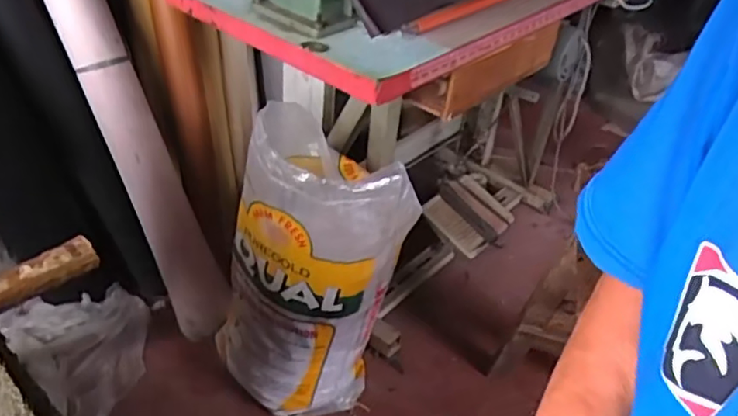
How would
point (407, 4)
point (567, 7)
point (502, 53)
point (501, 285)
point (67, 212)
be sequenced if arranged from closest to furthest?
point (407, 4), point (502, 53), point (567, 7), point (67, 212), point (501, 285)

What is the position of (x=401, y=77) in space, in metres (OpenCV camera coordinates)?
(0.047, -0.190, 0.888)

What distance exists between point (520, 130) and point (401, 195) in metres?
1.26

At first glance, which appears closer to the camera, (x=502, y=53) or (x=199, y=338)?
(x=502, y=53)

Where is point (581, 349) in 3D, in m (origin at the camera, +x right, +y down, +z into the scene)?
(0.141, 0.094, 0.402)

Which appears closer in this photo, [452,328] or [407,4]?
[407,4]

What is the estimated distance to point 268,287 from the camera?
3.470ft

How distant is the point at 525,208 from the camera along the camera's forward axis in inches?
76.88

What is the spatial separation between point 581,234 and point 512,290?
51.81 inches

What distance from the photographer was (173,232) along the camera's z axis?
138.3 cm

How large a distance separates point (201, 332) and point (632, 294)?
1207 mm

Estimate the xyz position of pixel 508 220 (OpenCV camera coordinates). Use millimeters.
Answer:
(429, 37, 1871)

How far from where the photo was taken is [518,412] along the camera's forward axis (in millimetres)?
1334

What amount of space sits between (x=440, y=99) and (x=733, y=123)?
831 mm

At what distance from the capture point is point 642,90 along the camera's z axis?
2.52m

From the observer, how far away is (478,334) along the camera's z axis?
154.6 centimetres

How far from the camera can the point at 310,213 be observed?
0.93 m

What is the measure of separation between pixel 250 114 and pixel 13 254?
25.44 inches

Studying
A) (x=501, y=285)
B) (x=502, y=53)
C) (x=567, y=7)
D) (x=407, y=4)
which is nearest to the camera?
(x=407, y=4)

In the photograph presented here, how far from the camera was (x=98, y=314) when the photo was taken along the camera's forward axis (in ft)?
4.77

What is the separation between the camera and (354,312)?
43.06 inches

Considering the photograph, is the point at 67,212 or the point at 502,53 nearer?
the point at 502,53

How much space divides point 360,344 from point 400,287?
418mm
